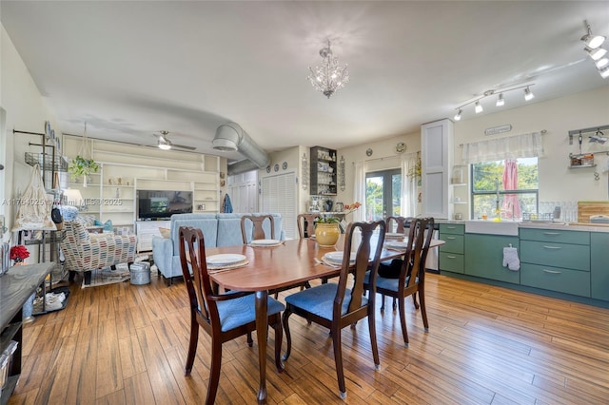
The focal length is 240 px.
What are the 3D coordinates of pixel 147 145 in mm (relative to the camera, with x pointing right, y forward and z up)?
(-4087, 6324, 1469)

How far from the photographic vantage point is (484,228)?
139 inches

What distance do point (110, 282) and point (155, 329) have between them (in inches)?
74.9

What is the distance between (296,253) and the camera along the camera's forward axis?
1912 millimetres

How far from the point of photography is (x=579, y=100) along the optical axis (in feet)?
10.5

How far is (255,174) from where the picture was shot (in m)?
7.90

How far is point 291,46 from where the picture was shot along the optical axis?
2301 mm

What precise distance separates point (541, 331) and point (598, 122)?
284cm

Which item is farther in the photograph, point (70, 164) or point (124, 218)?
point (124, 218)

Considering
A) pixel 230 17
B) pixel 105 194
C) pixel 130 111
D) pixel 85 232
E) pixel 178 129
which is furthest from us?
pixel 105 194

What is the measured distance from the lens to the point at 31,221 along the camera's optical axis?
98.5 inches

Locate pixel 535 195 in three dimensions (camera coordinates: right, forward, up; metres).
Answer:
(3.42, 3.61, 0.11)

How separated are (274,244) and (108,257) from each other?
2.71 metres

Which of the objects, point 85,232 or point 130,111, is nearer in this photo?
point 85,232

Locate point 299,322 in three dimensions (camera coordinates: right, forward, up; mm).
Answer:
(-52, 2398, -1185)

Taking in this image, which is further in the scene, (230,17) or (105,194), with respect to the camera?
(105,194)

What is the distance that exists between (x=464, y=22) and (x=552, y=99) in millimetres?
2571

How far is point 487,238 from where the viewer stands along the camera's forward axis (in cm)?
352

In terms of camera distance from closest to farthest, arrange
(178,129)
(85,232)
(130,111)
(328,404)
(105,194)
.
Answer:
1. (328,404)
2. (85,232)
3. (130,111)
4. (178,129)
5. (105,194)

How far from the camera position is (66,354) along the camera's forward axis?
6.05 ft

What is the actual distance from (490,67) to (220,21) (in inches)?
109

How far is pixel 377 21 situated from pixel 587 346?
313cm

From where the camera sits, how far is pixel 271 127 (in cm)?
474
